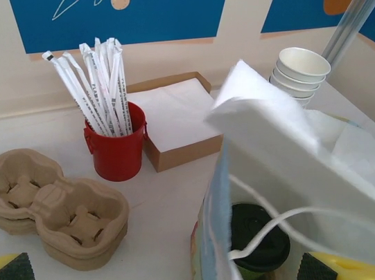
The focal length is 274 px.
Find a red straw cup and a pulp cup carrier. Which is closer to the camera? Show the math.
Red straw cup: pixel (115, 142), depth: about 42.6 cm
Pulp cup carrier: pixel (51, 211), depth: about 35.9 cm
Depths: 35.9 < 42.6
Closer to the camera: pulp cup carrier
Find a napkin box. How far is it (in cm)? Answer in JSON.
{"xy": [175, 121], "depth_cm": 56.0}
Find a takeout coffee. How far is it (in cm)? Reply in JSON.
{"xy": [268, 253], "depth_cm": 30.2}
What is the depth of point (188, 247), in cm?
43.4
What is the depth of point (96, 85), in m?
0.439
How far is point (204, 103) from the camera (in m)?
0.610
